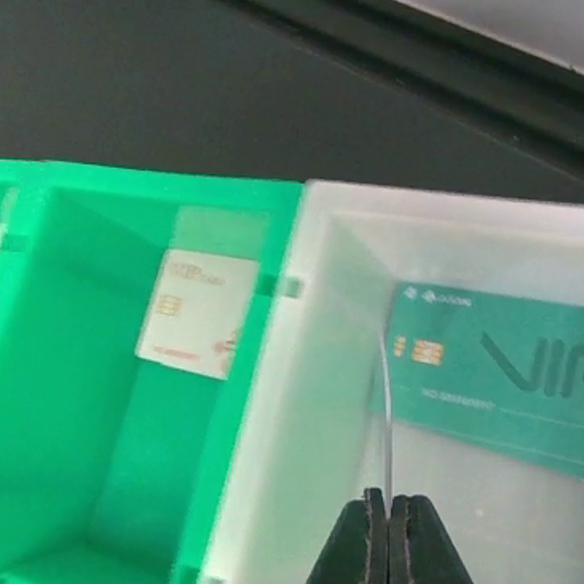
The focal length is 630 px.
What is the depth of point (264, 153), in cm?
30.8
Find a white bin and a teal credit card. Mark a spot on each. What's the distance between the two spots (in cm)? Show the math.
White bin: pixel (575, 562), depth ≈ 21.0 cm
Teal credit card: pixel (536, 382), depth ≈ 22.4 cm
Difference across the image ≈ 6.0 cm
Depth difference = 22.4 - 21.0 = 1.4 cm
Total distance = √(difference across the image² + depth difference²) = √(6.0² + 1.4²) = 6.2 cm
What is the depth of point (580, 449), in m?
0.21
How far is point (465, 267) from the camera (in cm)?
21.4
